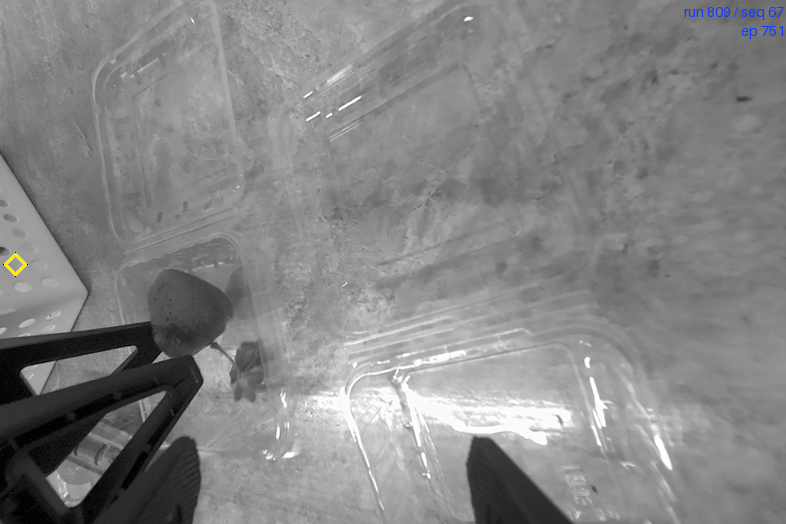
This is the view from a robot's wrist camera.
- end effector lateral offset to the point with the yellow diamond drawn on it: 22.1 cm to the left
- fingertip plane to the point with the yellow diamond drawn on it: 15.0 cm
